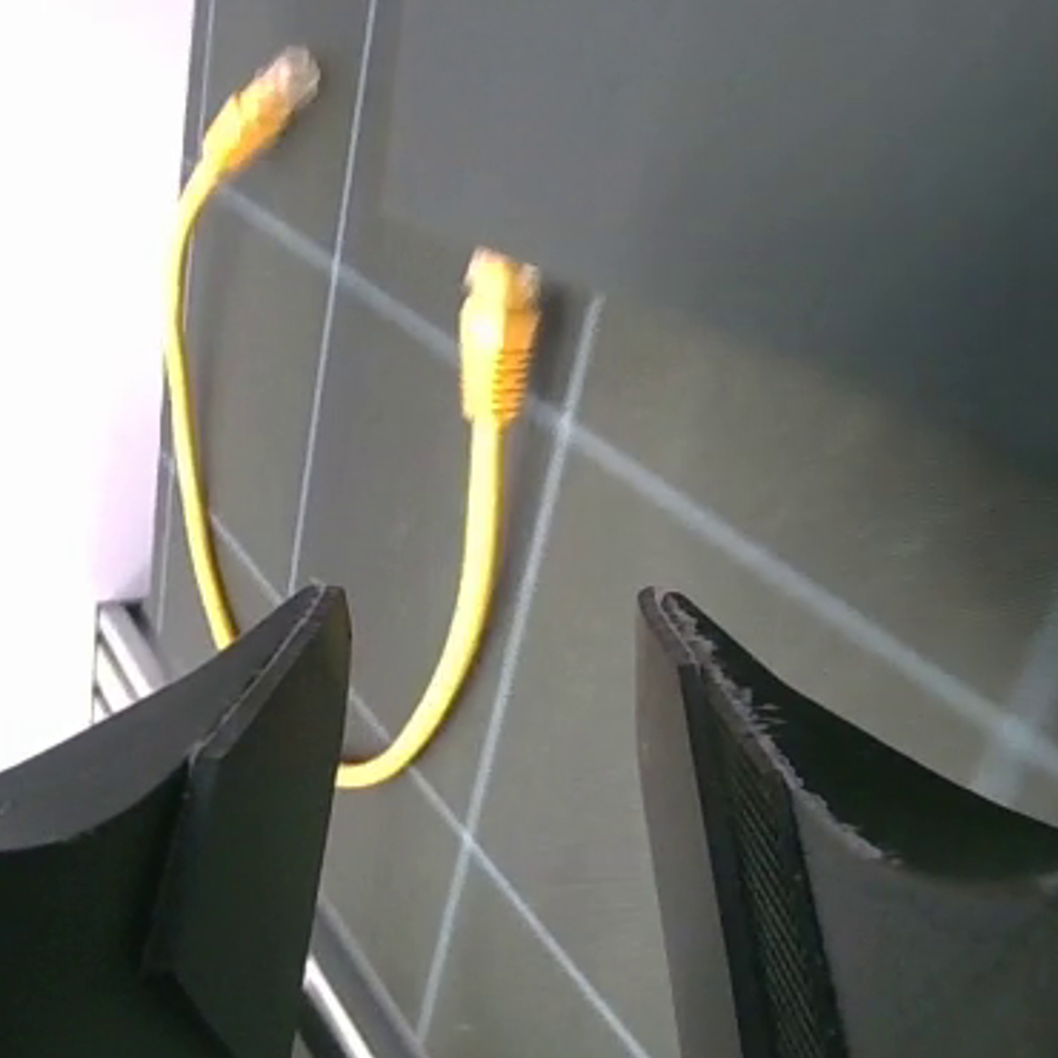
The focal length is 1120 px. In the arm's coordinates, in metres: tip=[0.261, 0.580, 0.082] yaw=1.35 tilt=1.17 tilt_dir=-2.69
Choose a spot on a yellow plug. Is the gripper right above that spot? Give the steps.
Yellow plug: pixel (498, 313)
Where the gripper would land: (782, 591)
Offset right in the picture ≈ -0.055 m
Offset up in the picture ≈ 0.047 m
Picture right, in the arm's axes = (cos(yaw), sin(yaw)) = (cos(1.35), sin(1.35)) = (0.219, 0.976)
Picture up, in the arm's axes = (-sin(yaw), cos(yaw)) = (-0.976, 0.219)
Move = offset right × picture right + offset up × picture up = -0.055 × (0.219, 0.976) + 0.047 × (-0.976, 0.219) = (-0.058, -0.043) m
Target = tip + move = (0.261, 0.580) + (-0.058, -0.043) = (0.203, 0.537) m
Distance to move = √((-0.058)² + (-0.043)²) = 0.072 m
Lined up (within 0.02 m)? 0.072 ≥ 0.02, so no
